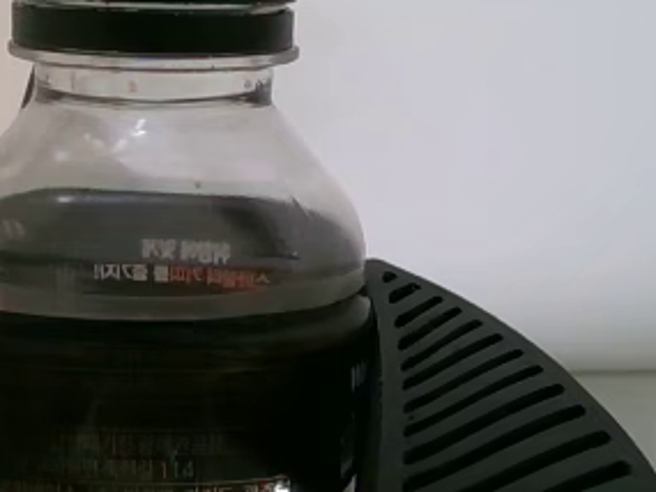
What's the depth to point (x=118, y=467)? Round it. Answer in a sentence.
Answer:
Measured from the camera, point (x=118, y=467) is 0.10 meters away.
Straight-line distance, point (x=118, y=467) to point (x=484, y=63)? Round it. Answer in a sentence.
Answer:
The straight-line distance between point (x=118, y=467) and point (x=484, y=63) is 0.80 meters.
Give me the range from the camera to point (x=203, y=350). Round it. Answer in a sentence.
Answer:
Point (x=203, y=350) sits 0.10 meters from the camera.
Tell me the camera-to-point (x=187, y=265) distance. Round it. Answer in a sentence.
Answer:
Relative to the camera, point (x=187, y=265) sits at a depth of 0.10 meters.
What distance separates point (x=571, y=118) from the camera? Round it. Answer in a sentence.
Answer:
From the viewpoint of this photo, point (x=571, y=118) is 0.91 meters away.
